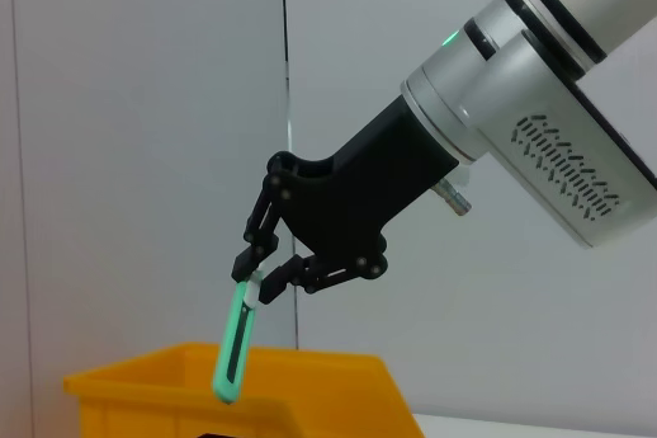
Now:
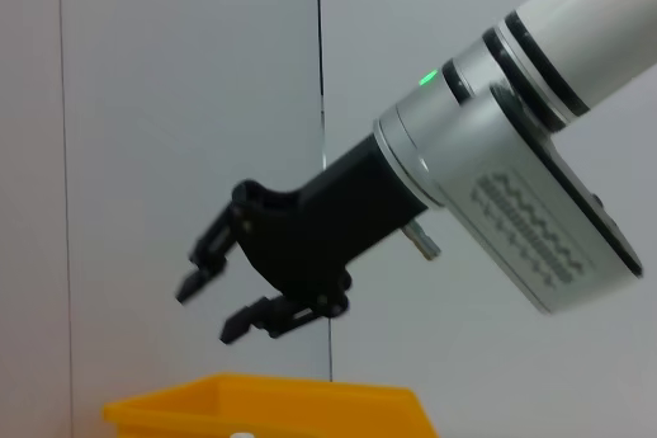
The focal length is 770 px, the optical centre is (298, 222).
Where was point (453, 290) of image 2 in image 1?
[419, 256]
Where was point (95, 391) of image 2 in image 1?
[56, 363]
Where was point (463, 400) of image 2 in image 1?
[429, 366]
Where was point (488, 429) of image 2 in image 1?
[454, 394]
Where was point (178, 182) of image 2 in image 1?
[139, 147]
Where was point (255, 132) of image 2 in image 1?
[219, 96]
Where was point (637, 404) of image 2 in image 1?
[599, 368]
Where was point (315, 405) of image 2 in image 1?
[282, 374]
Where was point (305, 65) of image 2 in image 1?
[269, 27]
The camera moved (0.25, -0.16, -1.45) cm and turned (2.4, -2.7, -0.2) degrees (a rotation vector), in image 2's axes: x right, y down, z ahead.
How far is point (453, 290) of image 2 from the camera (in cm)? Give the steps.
Match in image 1: (419, 256)
Lens distortion: small
Corrected for the turn = (419, 256) rotated by (-2.4, 2.7, 0.2) degrees = (457, 289)
Shift in x = 457 - 453 = 4 px, too small to triangulate
Depth by eye ≈ 87.2 cm
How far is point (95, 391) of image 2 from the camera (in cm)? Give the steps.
Match in image 1: (56, 363)
Lens distortion: small
Corrected for the turn = (56, 363) rotated by (-2.4, 2.7, 0.2) degrees = (93, 394)
Shift in y = 394 - 391 = 3 px, too small to triangulate
Depth by eye ≈ 60.7 cm
